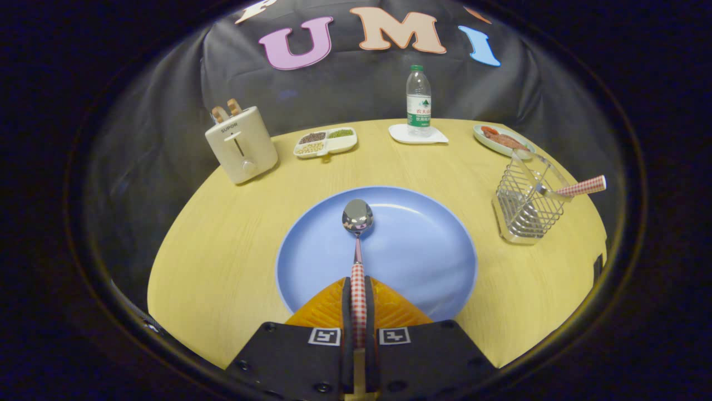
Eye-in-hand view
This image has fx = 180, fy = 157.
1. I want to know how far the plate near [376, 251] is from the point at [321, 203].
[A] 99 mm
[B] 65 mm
[A] 99 mm
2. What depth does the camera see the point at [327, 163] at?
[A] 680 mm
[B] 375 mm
[B] 375 mm
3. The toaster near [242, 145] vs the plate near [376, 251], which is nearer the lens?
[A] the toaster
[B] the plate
[B] the plate
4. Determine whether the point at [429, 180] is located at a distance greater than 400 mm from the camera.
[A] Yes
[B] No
[B] No
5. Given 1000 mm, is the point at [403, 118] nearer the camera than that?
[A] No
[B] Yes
[B] Yes
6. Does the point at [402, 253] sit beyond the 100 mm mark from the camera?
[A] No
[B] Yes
[B] Yes
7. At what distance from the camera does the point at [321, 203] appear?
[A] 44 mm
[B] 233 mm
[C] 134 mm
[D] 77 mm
[B] 233 mm
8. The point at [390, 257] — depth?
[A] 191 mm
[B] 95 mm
[A] 191 mm
